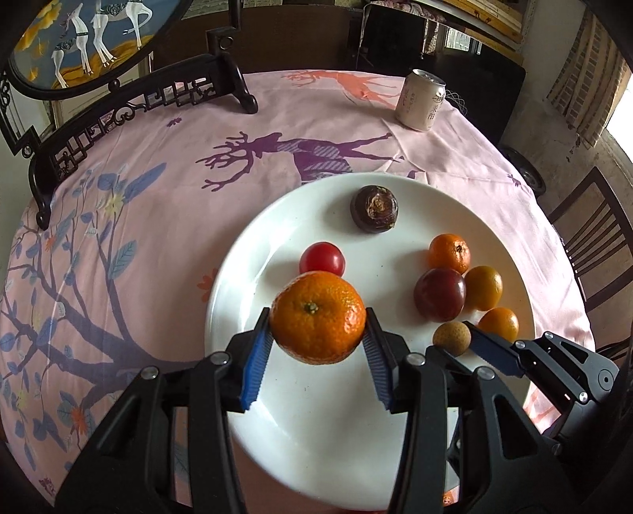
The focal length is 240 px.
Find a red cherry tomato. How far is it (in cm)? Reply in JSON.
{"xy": [321, 259], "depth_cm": 15.6}
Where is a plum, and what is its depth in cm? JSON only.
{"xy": [439, 293], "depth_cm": 14.6}
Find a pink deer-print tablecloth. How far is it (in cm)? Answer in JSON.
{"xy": [158, 197], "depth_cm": 20.5}
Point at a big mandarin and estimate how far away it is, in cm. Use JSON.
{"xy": [318, 317], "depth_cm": 9.7}
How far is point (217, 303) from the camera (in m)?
0.132
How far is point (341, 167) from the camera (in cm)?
24.6
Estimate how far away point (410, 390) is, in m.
0.066
